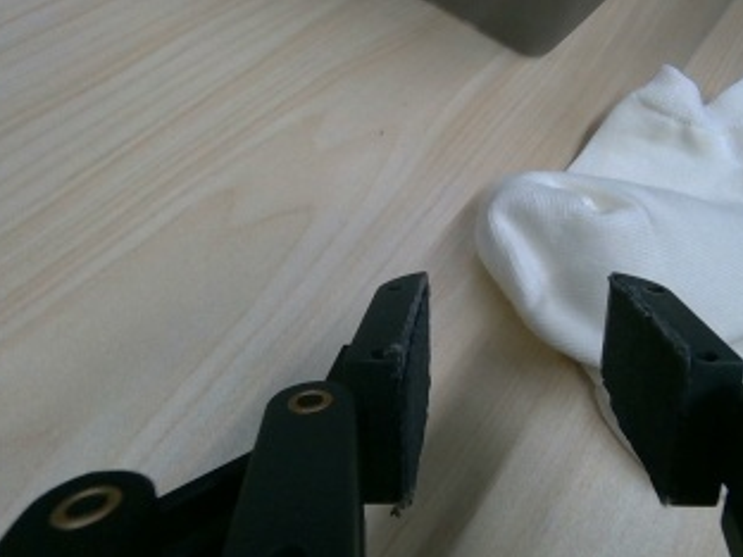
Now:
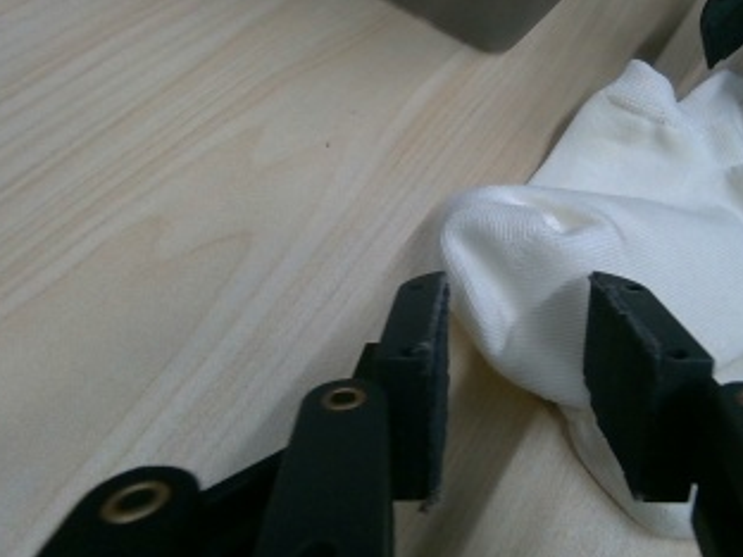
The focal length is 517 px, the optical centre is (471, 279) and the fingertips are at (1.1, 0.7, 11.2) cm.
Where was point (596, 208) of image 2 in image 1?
[629, 193]
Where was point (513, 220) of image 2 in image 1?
[554, 200]
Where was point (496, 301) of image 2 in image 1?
[535, 271]
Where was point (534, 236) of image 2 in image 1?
[574, 214]
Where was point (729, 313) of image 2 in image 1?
out of view
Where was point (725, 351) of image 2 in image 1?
[741, 324]
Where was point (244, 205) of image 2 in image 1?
[307, 183]
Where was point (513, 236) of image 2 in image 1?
[554, 214]
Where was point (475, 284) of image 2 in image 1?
[518, 254]
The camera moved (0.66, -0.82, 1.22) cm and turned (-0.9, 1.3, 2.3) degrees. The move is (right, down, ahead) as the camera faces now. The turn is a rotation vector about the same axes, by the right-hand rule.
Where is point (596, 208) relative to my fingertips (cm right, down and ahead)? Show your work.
Match in image 1: (629, 193)
Lens distortion: small
Without the rotation = (629, 193) rotated by (0.9, -1.3, -2.3) degrees = (613, 179)
Disparity in y = 179 − 208 = -29 px
Pixels from centre = 179 − 279 = -100 px
Depth = (focal length × move down − pixels from centre × move ahead) ÷ disparity = (517 × (-0.82) − (-100) × 1.22) ÷ (-29) = (-423.94 − (-122)) ÷ (-29) = -301.94 ÷ (-29) = 10.4 cm
Right of the camera = (x − centre x) × depth ÷ focal length = (596 − 471) × 10.4 ÷ 517 = 2.5 cm
Down from the camera = (y − centre y) × depth ÷ focal length = (208 − 279) × 10.4 ÷ 517 = -1.4 cm
Offset = (right, down, depth) − fingertips = (2.5, -1.4, 10.4) − (1.1, 0.7, 11.2) = (1.4, -2.1, -0.8) cm
Would the fingertips close on that exact spot? no
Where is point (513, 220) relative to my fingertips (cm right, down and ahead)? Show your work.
Match in image 1: (554, 200)
Lens distortion: small
Without the rotation = (554, 200) rotated by (0.9, -1.3, -2.3) degrees = (539, 189)
Disparity in y = 189 − 220 = -31 px
Pixels from centre = 189 − 279 = -90 px
Depth = (focal length × move down − pixels from centre × move ahead) ÷ disparity = (517 × (-0.82) − (-90) × 1.22) ÷ (-31) = (-423.94 − (-109.8)) ÷ (-31) = -314.14 ÷ (-31) = 10.1 cm
Right of the camera = (x − centre x) × depth ÷ focal length = (513 − 471) × 10.1 ÷ 517 = 0.8 cm
Down from the camera = (y − centre y) × depth ÷ focal length = (220 − 279) × 10.1 ÷ 517 = -1.2 cm
Offset = (right, down, depth) − fingertips = (0.8, -1.2, 10.1) − (1.1, 0.7, 11.2) = (-0.3, -1.9, -1.1) cm
Would the fingertips close on that exact spot? no
